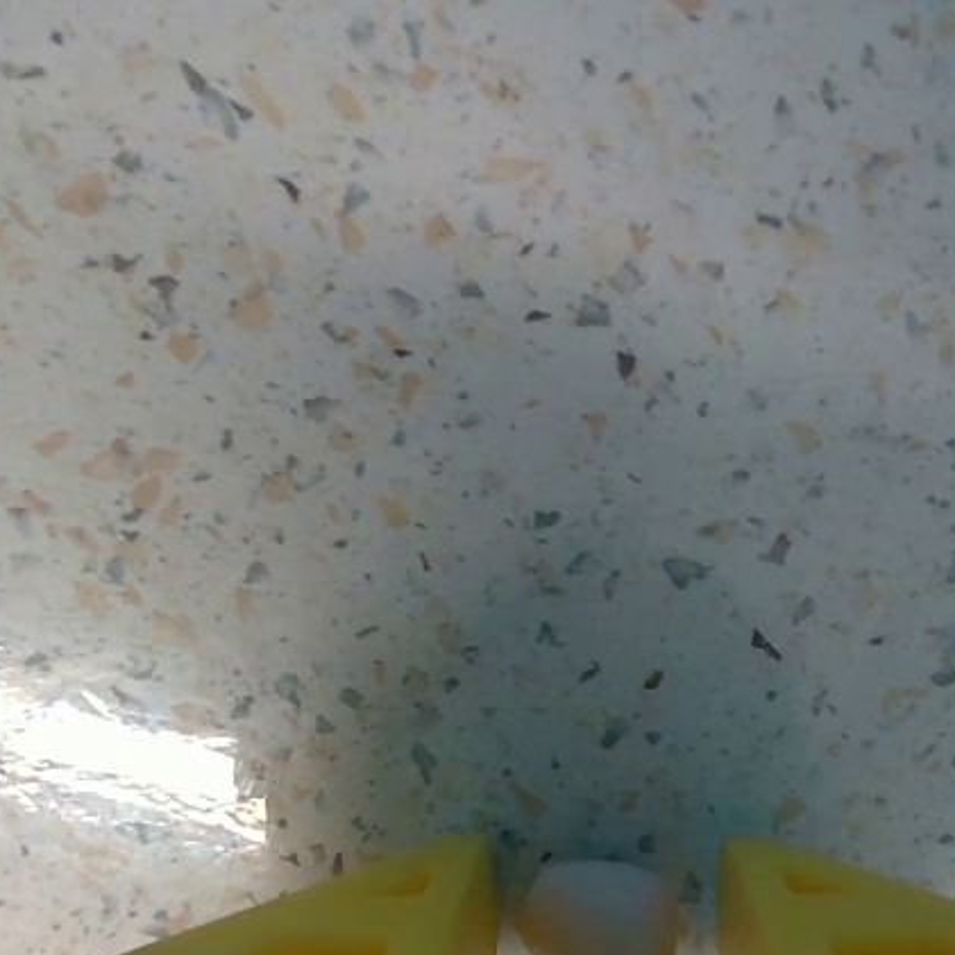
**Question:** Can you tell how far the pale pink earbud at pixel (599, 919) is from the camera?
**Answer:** 8.9 cm

